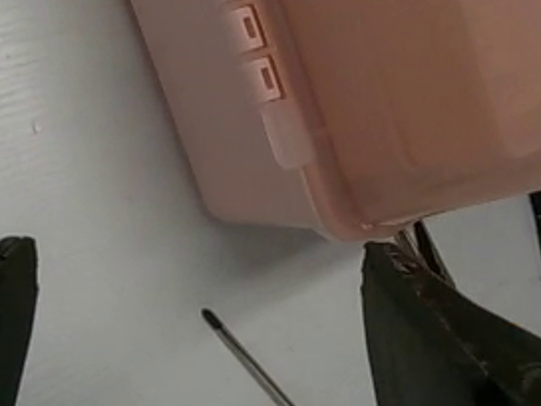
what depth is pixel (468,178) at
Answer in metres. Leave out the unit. 0.255
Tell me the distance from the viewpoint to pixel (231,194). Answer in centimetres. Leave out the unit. 35.1
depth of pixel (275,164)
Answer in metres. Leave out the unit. 0.302
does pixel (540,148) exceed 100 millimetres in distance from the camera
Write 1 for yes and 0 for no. 1
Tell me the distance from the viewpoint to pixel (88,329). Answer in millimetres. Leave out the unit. 355
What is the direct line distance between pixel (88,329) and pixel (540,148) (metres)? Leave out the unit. 0.214
